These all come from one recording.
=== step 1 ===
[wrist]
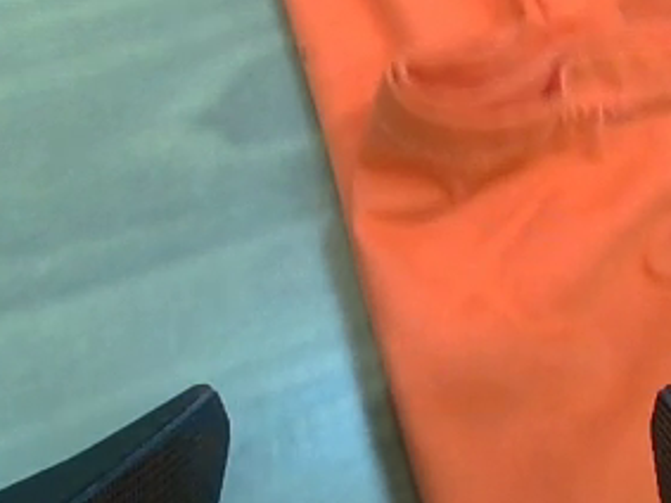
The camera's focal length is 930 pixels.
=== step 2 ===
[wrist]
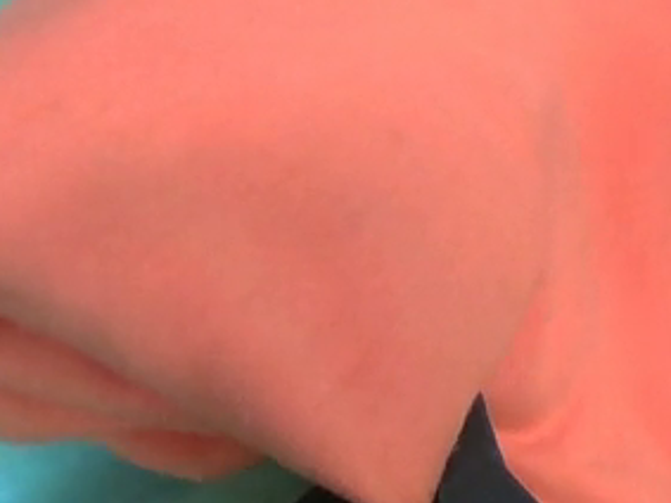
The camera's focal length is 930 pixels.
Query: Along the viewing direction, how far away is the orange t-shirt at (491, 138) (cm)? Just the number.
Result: 12.9
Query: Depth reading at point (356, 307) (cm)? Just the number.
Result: 10.7
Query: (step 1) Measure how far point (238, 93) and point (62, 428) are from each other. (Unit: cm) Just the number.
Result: 9.0
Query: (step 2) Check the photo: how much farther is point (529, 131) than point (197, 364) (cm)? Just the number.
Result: 3.7
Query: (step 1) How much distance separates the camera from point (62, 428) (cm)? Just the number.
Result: 20.1
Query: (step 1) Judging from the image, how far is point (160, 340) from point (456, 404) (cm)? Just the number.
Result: 6.8
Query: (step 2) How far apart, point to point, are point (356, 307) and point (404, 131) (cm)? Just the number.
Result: 2.6
